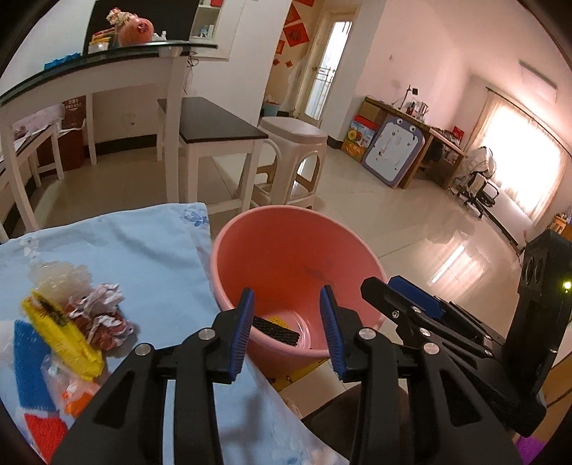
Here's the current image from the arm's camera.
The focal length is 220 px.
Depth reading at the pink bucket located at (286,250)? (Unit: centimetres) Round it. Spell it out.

thirty-six centimetres

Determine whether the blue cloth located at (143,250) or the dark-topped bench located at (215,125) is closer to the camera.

the blue cloth

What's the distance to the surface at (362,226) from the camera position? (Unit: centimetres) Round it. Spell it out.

one hundred thirty-six centimetres

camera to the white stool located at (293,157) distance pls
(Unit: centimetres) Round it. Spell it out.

eighty-nine centimetres

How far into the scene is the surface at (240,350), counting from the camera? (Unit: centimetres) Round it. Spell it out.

eight centimetres

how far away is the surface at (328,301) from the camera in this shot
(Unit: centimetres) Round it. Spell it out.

ten centimetres

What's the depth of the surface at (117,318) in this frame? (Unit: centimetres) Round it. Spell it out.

fifteen centimetres

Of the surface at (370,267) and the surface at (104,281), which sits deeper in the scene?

the surface at (370,267)

